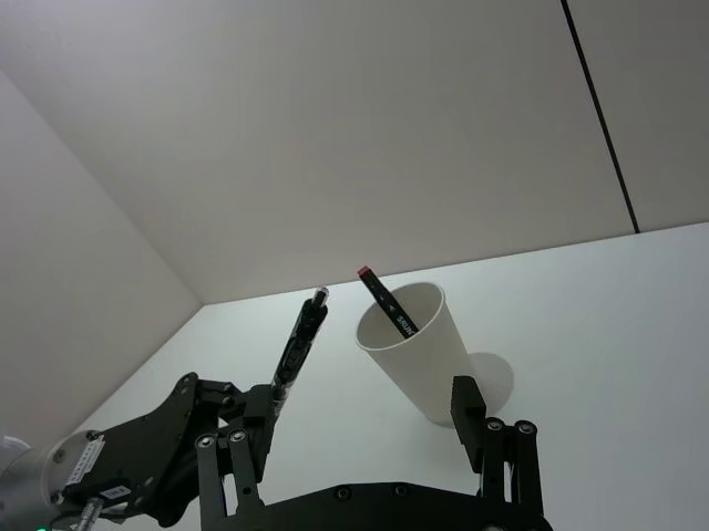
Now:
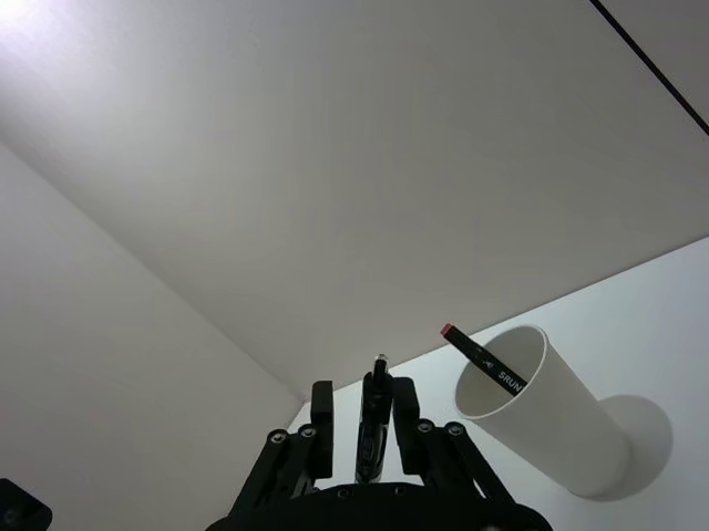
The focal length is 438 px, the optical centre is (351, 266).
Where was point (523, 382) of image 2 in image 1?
[415, 328]
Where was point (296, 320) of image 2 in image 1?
[213, 228]
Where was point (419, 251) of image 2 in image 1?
[350, 192]
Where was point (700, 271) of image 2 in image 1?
[571, 267]
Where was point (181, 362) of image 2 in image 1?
[81, 244]
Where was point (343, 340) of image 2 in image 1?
[257, 257]
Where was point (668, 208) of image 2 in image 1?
[565, 210]
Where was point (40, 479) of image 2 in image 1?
out of view
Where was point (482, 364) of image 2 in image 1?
[386, 306]
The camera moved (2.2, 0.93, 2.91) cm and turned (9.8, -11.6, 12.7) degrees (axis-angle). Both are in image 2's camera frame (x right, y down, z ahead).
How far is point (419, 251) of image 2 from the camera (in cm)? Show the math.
Match in image 1: (350, 192)
Lens distortion: small
Without the rotation = (350, 192) rotated by (-9.8, 11.6, -12.7) degrees = (431, 259)
Shift in x = 431 - 419 = 12 px
Pixels from centre = 431 - 351 = 80 px
Depth = (focal length * move right - pixels from centre * move ahead) / shift = (438 * 2.2 - 80 * 2.91) / 12 = (963.6 - 232.8) / 12 = 730.8 / 12 = 60.9 cm
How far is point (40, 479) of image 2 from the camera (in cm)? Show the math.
Match in image 1: out of view, so can't triangulate
Estimated depth ~ 71.8 cm
